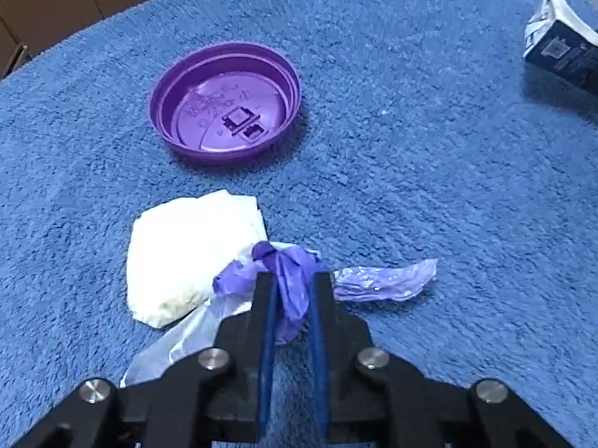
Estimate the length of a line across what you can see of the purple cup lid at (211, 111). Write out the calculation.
Physical size ≈ 8.4 cm
Opposite edges: (166, 141), (288, 62)
Size in the image = √((288 − 166)² + (141 − 62)²) = 145 px
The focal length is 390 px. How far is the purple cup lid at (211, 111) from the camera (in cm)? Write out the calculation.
Depth = focal length × physical size / size in the image = 390 × 8.4 / 145 = 22.6 cm
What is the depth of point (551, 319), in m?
0.142
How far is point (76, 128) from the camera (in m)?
0.242
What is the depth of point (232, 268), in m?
0.140
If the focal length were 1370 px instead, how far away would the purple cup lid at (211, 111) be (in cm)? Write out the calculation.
Depth = focal length × physical size / size in the image = 1370 × 8.4 / 145 = 79.4 cm
